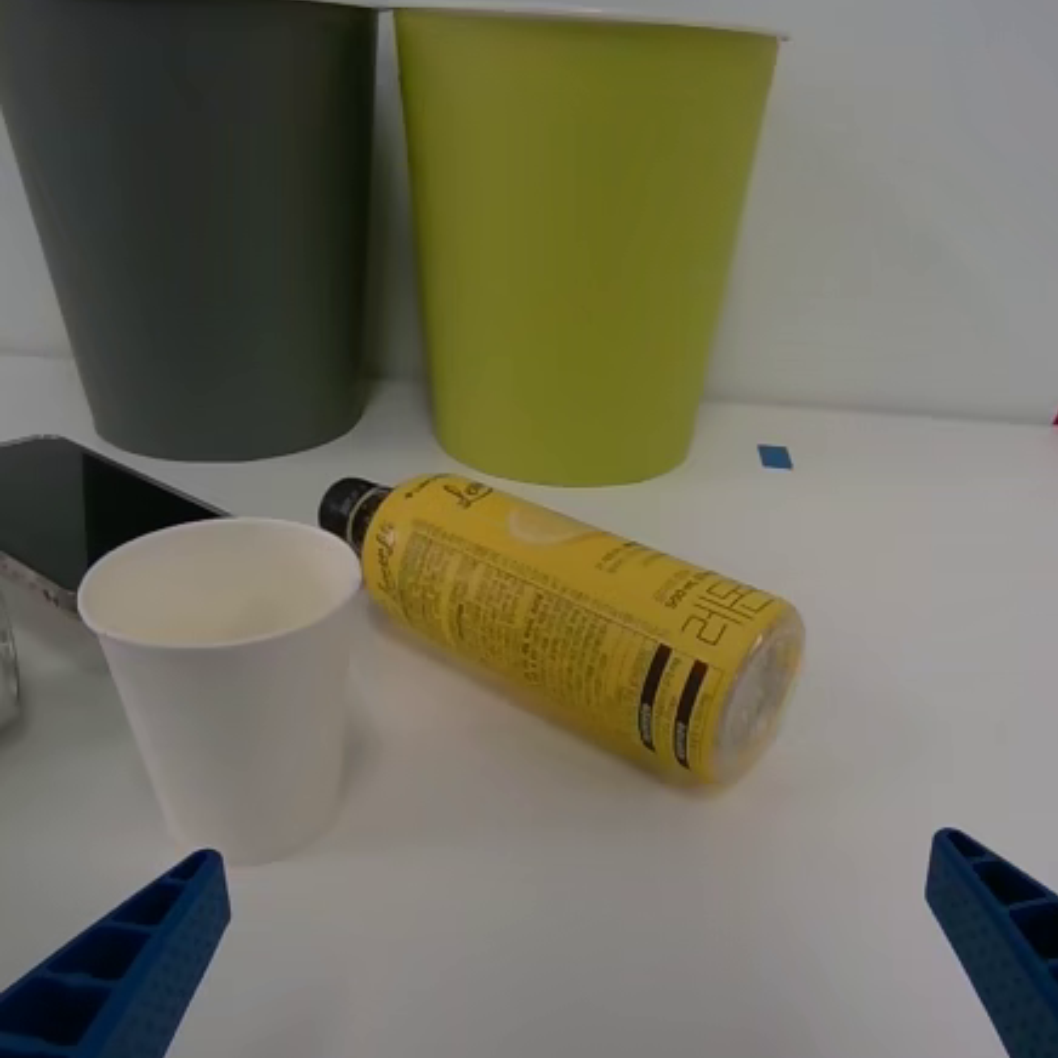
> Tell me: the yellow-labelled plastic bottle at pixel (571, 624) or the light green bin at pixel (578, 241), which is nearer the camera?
The yellow-labelled plastic bottle.
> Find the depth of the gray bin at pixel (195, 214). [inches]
18.0 inches.
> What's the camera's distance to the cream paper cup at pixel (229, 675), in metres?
0.231 metres.
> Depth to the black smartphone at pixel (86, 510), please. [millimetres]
389 millimetres.
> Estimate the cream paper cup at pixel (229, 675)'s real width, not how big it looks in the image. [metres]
0.062 metres.
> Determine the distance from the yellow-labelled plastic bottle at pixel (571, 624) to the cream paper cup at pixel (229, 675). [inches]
4.6 inches.
